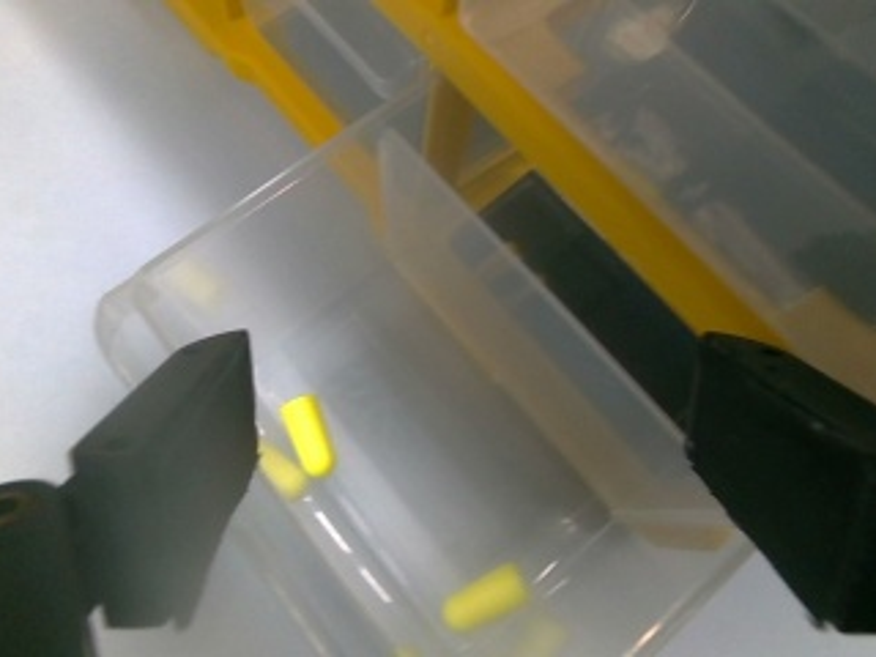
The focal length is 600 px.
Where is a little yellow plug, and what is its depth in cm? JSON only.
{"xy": [305, 417], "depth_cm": 18.0}
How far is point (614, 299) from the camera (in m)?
0.233
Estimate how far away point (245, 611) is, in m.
0.196
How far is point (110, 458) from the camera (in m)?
0.063
